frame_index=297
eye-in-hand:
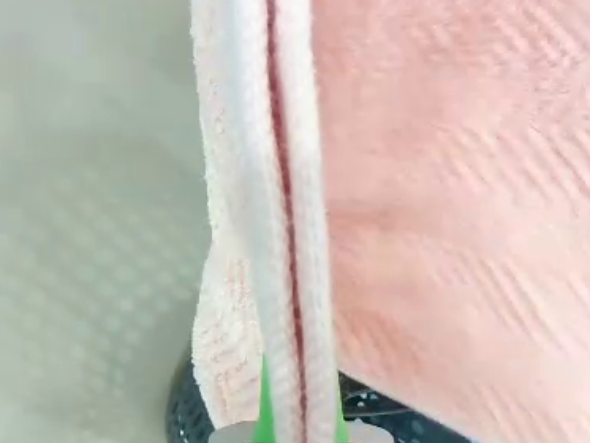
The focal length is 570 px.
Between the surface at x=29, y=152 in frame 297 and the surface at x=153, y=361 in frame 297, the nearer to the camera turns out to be the surface at x=29, y=152 in frame 297.
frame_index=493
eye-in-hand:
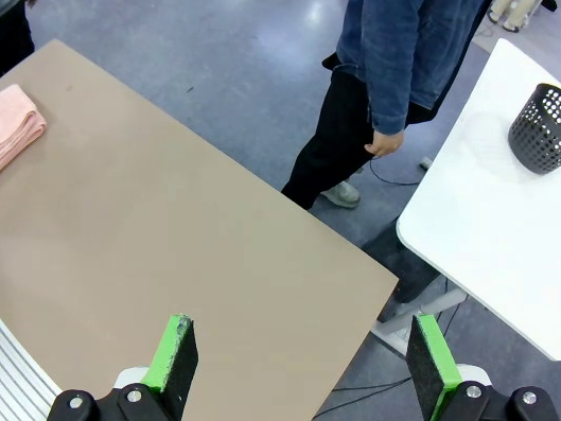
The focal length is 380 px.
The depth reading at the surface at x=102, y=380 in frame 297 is 50cm.
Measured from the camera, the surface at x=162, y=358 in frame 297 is 52cm away.
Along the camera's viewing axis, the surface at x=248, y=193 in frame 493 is 82cm out.
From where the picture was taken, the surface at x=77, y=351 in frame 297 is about 48cm away.
